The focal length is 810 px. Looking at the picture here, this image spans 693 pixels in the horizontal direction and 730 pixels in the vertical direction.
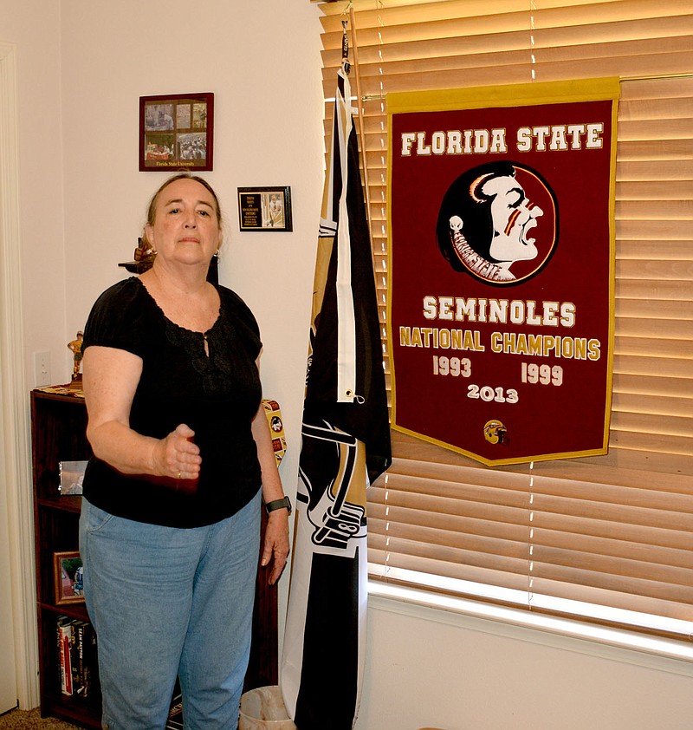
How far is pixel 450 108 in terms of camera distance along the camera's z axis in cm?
197

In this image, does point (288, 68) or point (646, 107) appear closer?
point (646, 107)

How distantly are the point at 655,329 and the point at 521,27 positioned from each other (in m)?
0.77

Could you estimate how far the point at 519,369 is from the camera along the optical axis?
1.95 metres

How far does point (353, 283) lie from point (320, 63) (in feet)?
2.08

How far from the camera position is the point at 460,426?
2.04 meters

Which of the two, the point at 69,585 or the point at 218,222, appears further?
the point at 69,585

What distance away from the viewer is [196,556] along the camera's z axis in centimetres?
180

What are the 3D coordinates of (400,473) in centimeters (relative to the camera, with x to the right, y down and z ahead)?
(15, 29, 219)

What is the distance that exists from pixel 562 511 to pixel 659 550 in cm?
23

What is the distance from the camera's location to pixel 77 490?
255 cm

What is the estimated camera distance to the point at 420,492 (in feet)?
7.08

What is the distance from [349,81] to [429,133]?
27 centimetres

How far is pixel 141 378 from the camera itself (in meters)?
1.74

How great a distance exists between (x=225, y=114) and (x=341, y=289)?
0.70m

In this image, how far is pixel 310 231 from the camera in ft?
7.41

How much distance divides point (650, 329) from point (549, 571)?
645 millimetres

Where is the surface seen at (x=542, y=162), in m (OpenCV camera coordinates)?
(0.45, -0.47, 1.88)

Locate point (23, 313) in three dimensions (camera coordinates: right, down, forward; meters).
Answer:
(-1.02, -0.16, 2.58)

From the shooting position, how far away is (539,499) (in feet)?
6.61

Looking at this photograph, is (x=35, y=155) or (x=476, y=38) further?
(x=35, y=155)
